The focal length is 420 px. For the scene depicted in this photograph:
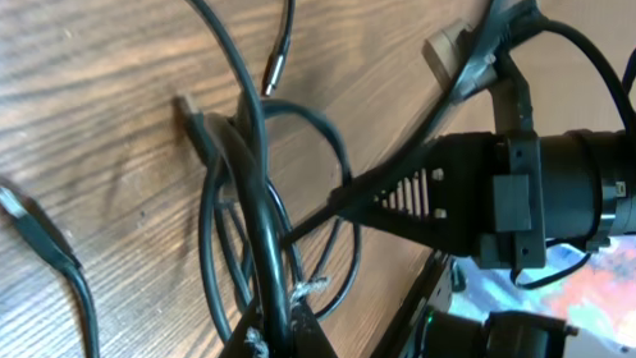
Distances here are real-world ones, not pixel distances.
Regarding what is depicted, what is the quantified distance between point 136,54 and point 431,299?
457mm

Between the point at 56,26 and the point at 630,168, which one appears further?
the point at 630,168

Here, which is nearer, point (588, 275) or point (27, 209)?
point (27, 209)

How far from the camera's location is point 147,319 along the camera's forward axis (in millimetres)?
217

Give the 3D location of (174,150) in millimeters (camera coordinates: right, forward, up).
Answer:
(-79, 222, 16)

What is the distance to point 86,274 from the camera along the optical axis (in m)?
0.186

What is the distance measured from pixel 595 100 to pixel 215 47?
2.656ft

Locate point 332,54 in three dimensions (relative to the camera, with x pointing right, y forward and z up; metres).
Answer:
(0.011, 0.345, 0.103)

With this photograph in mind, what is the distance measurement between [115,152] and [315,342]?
16.1 cm

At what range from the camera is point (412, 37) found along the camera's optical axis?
482mm

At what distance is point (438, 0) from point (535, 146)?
0.406 m

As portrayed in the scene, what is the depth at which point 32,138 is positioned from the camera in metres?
0.162

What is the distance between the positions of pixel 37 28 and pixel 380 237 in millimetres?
362

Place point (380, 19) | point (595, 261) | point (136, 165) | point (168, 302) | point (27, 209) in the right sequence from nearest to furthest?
point (27, 209) < point (136, 165) < point (168, 302) < point (380, 19) < point (595, 261)

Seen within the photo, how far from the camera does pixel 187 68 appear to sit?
225 mm

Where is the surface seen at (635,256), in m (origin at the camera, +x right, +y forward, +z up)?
(0.657, 0.910, -0.161)

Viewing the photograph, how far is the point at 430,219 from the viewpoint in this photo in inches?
9.08

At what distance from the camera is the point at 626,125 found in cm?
21.9

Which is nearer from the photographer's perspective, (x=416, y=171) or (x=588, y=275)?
(x=416, y=171)

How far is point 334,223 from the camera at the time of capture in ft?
1.204

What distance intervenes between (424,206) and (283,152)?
0.112 m

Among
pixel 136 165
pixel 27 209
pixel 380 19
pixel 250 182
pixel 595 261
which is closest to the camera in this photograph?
pixel 250 182

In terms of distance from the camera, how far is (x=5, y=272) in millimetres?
158
